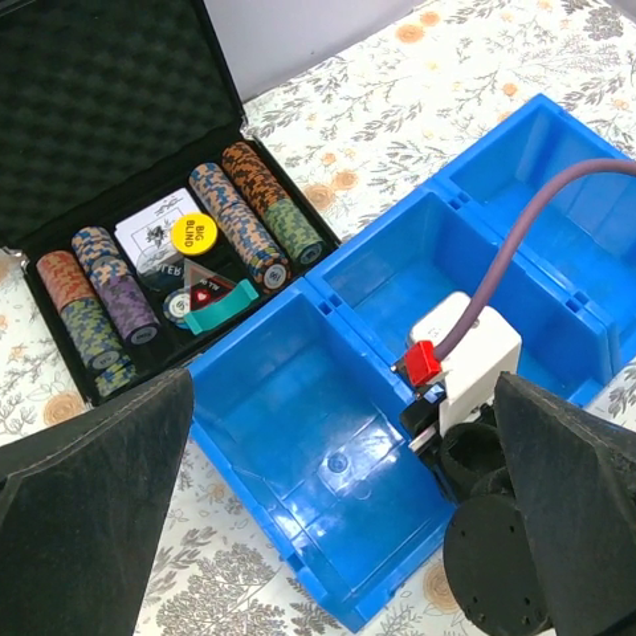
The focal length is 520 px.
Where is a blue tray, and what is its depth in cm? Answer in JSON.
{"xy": [301, 398], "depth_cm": 51.6}
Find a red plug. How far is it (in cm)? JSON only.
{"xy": [422, 365], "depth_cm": 26.3}
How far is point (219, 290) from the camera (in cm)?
55.0
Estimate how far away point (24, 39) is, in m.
0.430
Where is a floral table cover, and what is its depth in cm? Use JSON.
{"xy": [366, 125], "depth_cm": 64.8}
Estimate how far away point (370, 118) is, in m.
0.652
